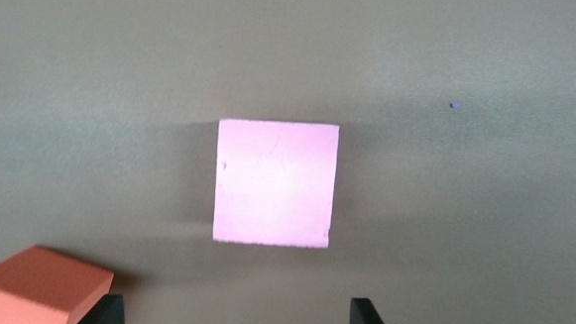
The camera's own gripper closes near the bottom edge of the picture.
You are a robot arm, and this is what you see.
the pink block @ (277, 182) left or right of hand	right
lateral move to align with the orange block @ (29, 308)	left 114 mm
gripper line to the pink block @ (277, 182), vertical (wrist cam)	up 54 mm
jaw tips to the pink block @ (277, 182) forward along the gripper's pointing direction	36 mm
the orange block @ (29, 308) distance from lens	204 mm
